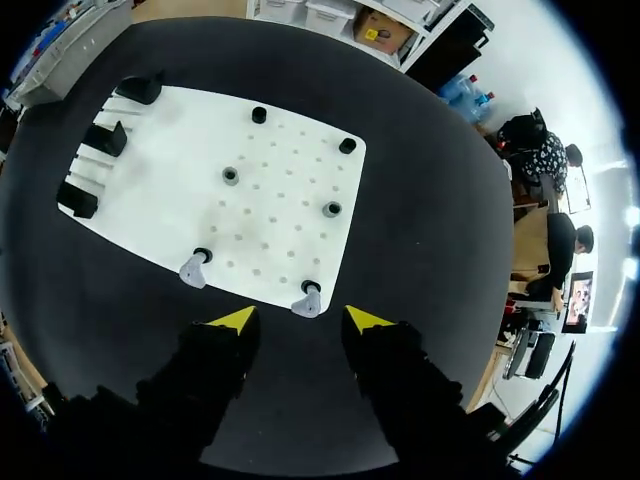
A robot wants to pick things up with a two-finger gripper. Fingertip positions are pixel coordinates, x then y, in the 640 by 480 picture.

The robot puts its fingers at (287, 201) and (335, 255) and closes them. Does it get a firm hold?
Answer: No

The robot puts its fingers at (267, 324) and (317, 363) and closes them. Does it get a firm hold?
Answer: No

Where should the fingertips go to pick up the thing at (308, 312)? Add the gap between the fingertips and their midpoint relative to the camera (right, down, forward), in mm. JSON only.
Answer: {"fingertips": [[271, 265], [333, 321]], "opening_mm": 62, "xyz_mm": [-3, 44, 145]}

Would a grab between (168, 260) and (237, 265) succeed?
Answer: Yes

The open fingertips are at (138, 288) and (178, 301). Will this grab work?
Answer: No

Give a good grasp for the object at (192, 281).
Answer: [[178, 264], [225, 266]]

